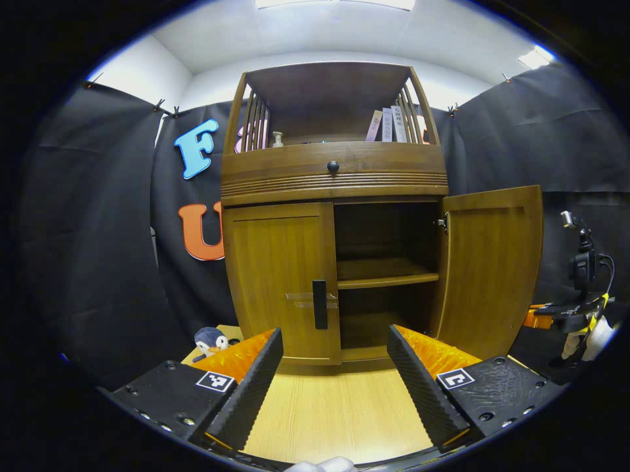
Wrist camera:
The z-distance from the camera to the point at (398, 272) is 48.8 centimetres.
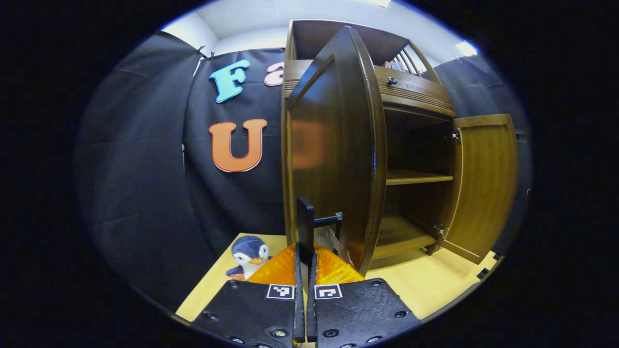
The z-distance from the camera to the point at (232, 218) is 74.0 centimetres.
